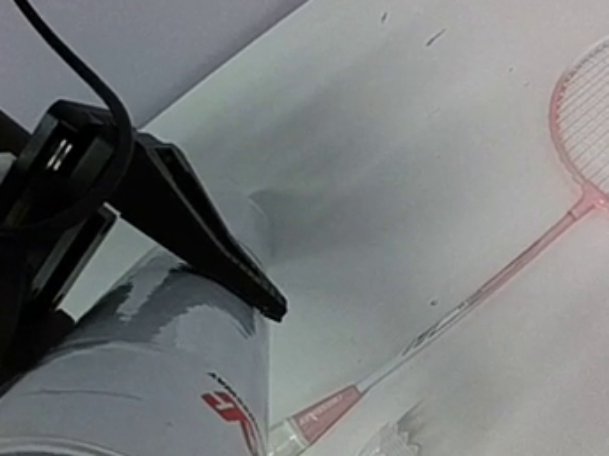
Question: What distance separates the surface at (x=144, y=309) from the camera in centimetres?
Answer: 16.0 centimeters

Question: Figure out whether the surface at (x=446, y=31) or the surface at (x=558, y=419) is nearer the camera.
Answer: The surface at (x=558, y=419)

Question: Give me the range from the camera to the surface at (x=549, y=45). Answer in centimetres.
Answer: 50.2 centimeters

Question: What's the distance from my viewpoint to the surface at (x=142, y=125) in centimetres?
Answer: 61.0 centimeters

Question: Estimate depth: the surface at (x=141, y=389). Answer in centimetres.
Answer: 10.6 centimeters

Question: In this picture, how far from the camera is the surface at (x=434, y=59) in centimetres?
Answer: 53.1 centimeters

Question: Distance, the surface at (x=142, y=125) to the surface at (x=558, y=419) in centimetres?
Answer: 47.5 centimeters

